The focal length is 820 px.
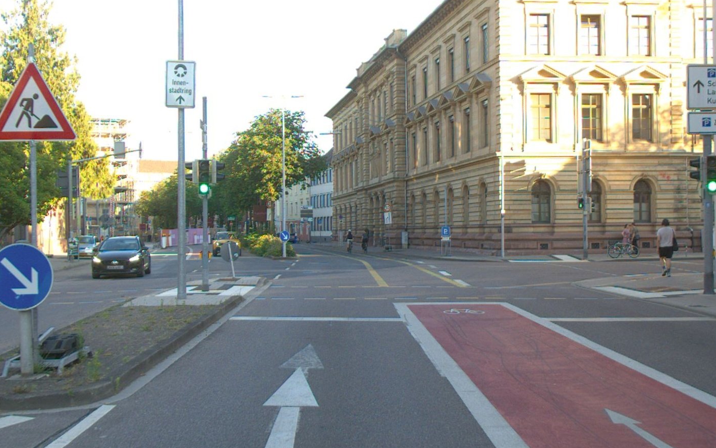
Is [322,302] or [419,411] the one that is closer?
[419,411]

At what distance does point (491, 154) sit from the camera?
1918 inches

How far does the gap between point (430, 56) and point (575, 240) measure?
20.9m

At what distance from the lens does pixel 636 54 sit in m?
55.6

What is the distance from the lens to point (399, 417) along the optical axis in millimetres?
6879

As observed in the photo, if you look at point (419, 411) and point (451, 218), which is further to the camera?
point (451, 218)

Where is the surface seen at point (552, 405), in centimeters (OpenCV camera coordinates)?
(174, 155, 732)

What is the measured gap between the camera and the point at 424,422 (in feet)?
21.9

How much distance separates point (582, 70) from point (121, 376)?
4471cm

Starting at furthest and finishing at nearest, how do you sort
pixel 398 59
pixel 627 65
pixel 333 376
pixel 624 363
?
pixel 398 59 > pixel 627 65 > pixel 624 363 > pixel 333 376

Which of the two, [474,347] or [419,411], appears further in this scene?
[474,347]

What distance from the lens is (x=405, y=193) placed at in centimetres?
6970

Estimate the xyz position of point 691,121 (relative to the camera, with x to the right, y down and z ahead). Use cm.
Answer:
(775, -227, 1898)

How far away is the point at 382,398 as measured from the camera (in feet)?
24.9

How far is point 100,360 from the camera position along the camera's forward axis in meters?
8.63

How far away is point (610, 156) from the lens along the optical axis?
159ft

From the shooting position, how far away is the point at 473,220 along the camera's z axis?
173 ft

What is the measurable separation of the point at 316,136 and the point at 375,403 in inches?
2116

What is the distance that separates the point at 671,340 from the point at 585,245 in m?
34.4

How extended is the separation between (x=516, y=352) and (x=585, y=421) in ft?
12.7

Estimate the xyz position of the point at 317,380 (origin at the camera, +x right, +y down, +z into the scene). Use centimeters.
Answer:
(-42, 156, 859)

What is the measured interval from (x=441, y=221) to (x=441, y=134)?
19.9 ft

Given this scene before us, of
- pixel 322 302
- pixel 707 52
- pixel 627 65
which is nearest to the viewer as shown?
pixel 322 302
